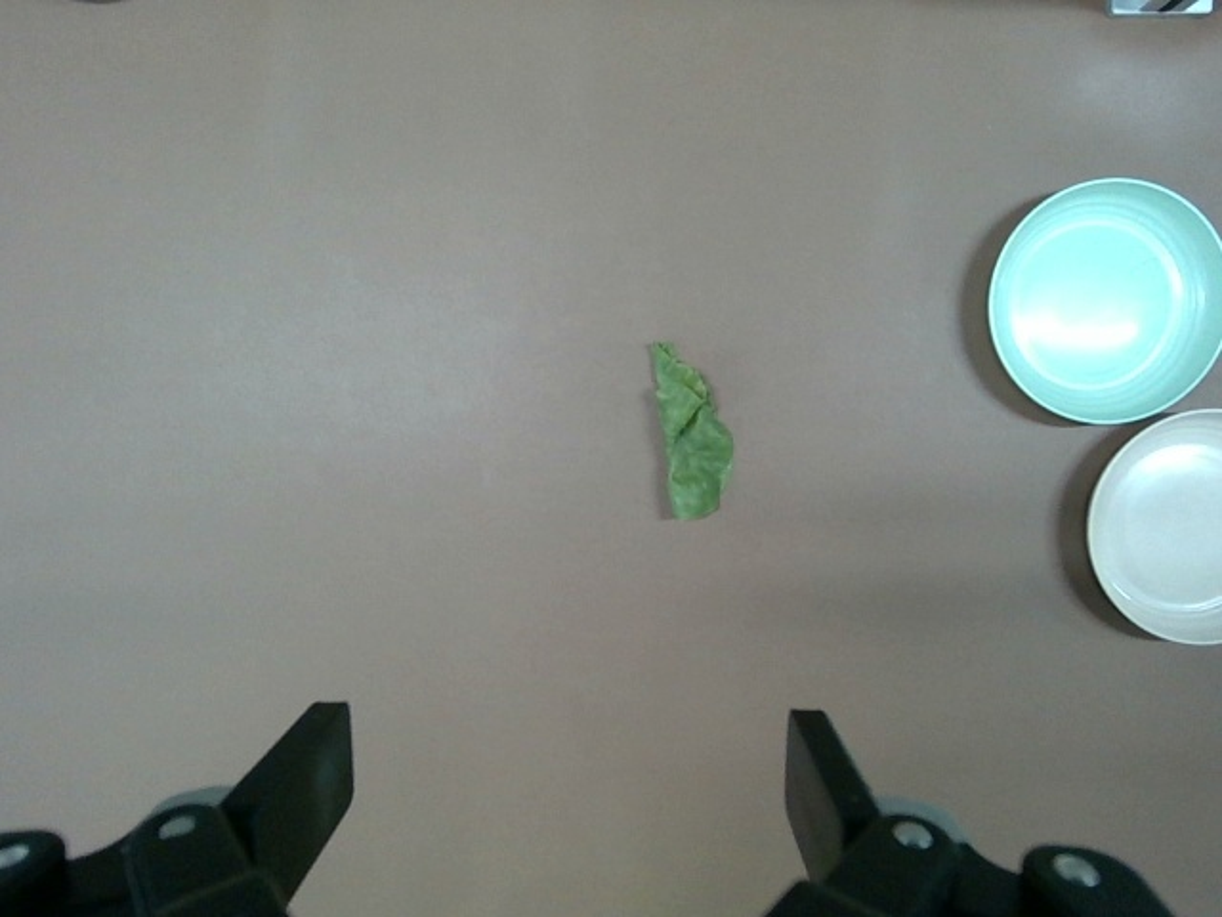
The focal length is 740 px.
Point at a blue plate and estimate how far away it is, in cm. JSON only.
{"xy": [1104, 295], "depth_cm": 62.0}
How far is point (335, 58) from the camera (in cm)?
62.2
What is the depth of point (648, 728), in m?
0.659
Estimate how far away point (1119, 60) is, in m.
0.613
